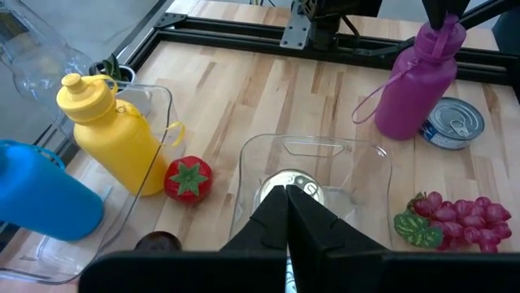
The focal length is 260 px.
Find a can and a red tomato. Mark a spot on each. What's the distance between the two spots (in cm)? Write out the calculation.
Can: pixel (453, 123), depth ≈ 40.7 cm
Red tomato: pixel (188, 178), depth ≈ 34.3 cm
Offset in the image plane ≈ 40.3 cm
Depth offset = 40.7 − 34.3 = 6.4 cm
Total distance = √(offset in the image plane² + depth offset²) = √(40.3² + 6.4²) = 40.8 cm
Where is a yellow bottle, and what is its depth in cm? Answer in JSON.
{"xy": [114, 137], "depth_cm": 28.3}
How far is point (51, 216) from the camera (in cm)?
30.0
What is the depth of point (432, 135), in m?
0.41
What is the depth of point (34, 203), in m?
0.27
